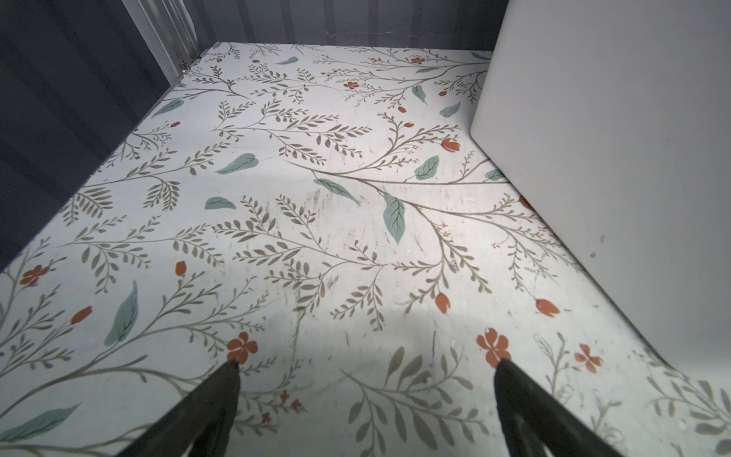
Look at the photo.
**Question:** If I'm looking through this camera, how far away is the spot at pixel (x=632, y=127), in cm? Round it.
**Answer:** 11 centimetres.

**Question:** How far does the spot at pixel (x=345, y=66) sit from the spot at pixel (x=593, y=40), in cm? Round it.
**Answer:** 24 centimetres.

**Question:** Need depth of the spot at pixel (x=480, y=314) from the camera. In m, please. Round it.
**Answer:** 0.14 metres.

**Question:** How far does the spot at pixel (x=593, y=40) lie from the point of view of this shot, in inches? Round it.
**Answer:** 5 inches.

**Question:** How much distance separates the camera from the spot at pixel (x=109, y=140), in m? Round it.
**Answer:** 0.28 metres.

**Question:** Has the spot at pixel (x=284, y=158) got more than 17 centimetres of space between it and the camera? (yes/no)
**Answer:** Yes.

